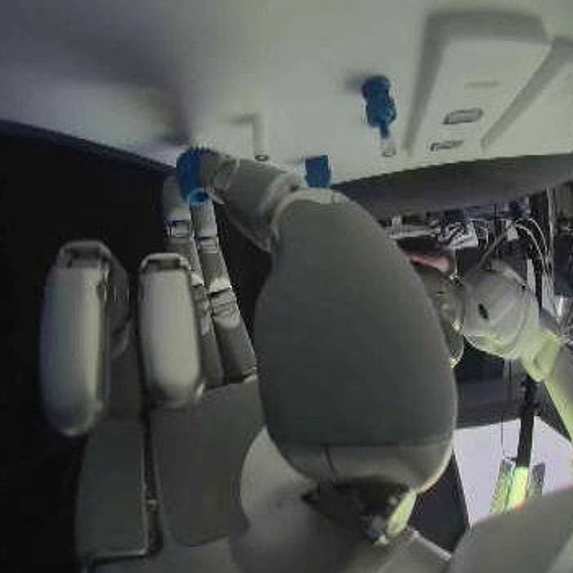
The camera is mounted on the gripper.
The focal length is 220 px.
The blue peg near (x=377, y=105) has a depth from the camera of eight centimetres.
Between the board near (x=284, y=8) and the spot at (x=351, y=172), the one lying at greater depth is the spot at (x=351, y=172).
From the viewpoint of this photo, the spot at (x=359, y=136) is thirteen centimetres away.
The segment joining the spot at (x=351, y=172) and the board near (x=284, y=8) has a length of seventeen centimetres.
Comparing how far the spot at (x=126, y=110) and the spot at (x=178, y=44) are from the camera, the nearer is the spot at (x=178, y=44).
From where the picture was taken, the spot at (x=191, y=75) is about six centimetres away.
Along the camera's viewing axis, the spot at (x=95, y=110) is six centimetres out.
